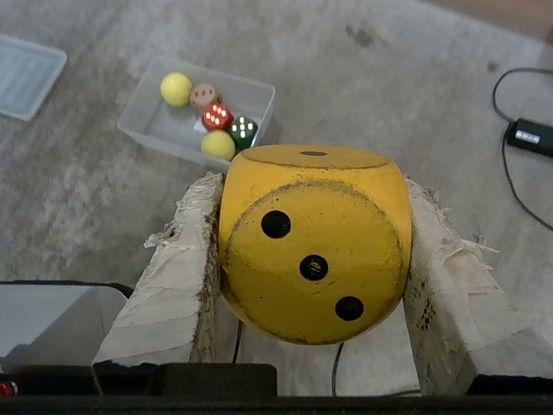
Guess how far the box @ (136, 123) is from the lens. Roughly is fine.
About 76 centimetres
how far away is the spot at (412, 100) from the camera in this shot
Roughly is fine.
About 77 centimetres
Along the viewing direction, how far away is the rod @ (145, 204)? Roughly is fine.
Rod not visible
